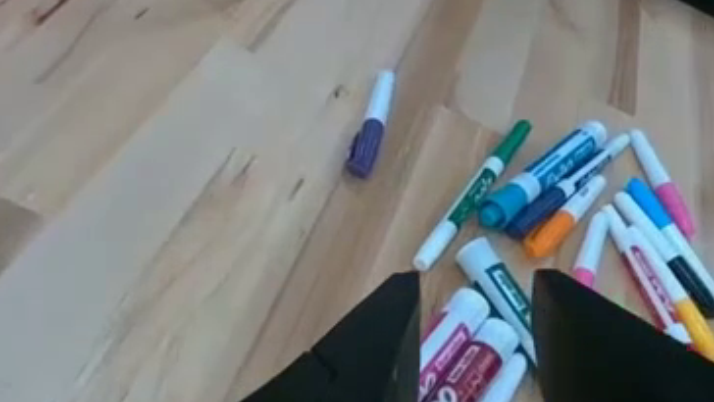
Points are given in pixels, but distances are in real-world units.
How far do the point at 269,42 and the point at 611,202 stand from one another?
0.227 meters

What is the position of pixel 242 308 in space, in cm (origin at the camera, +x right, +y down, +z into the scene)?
(-4.7, 4.5, 27.5)

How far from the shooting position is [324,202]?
1.052 feet

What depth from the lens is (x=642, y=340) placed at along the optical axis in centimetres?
7.5

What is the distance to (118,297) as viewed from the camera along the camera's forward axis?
10.46 inches

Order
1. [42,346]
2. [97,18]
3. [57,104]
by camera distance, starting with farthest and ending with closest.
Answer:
[97,18] → [57,104] → [42,346]

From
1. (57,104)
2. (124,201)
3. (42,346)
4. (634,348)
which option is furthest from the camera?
(57,104)

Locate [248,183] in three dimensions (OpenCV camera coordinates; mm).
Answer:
(-52, -9, 316)

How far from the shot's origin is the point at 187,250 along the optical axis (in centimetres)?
28.6

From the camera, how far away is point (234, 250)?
0.292 meters

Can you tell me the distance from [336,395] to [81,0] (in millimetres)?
361

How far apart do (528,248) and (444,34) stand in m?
0.181

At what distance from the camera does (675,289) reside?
32.8 centimetres

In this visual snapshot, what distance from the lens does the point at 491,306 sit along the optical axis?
295 mm

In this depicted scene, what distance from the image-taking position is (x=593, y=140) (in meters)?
0.380

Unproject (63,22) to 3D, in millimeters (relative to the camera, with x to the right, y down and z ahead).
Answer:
(-154, -95, 353)

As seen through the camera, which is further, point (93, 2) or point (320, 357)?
point (93, 2)

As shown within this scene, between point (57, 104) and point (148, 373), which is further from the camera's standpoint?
point (57, 104)

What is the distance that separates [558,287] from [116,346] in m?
0.204

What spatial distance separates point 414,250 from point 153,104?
0.151m

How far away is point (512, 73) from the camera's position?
1.407 feet

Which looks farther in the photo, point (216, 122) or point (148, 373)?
point (216, 122)

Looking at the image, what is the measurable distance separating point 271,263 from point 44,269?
9.0 centimetres
